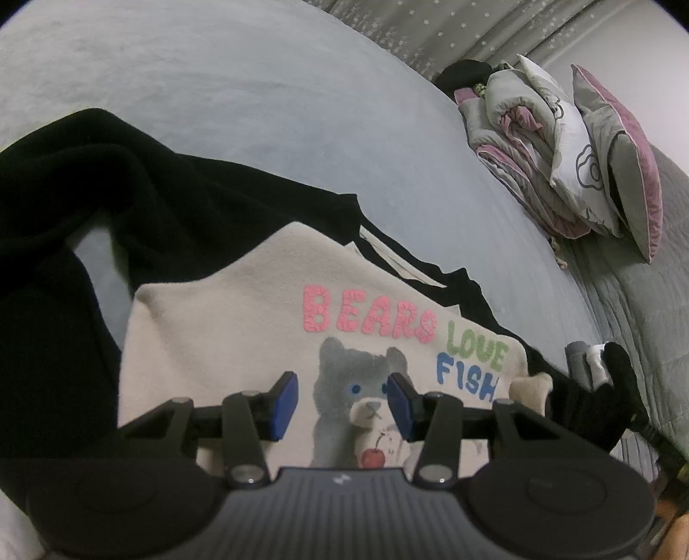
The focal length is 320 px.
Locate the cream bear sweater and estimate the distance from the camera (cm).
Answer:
[224,328], 14.7 cm

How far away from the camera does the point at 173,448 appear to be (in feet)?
0.210

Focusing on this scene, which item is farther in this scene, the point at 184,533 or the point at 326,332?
the point at 326,332

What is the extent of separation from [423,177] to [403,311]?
271mm

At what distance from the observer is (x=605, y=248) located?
761 millimetres

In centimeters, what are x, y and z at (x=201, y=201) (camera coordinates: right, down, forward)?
(-7.6, -5.4, 15.6)

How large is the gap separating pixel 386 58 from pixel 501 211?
2.256 ft

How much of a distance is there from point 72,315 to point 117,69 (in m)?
0.245

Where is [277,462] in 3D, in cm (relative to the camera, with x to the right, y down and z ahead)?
(-3.0, 7.4, 13.6)

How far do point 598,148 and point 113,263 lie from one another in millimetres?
1032

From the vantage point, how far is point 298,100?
319 millimetres

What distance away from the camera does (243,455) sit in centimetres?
6.6

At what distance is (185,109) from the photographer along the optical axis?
0.206 m

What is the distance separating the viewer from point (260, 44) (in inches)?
14.08

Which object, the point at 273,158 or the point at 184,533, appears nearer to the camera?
the point at 184,533

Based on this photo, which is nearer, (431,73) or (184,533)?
(184,533)

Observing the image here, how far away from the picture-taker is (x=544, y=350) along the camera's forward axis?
406 mm

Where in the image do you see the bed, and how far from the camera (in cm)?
[259, 86], 28.7 cm

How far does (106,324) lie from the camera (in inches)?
4.60
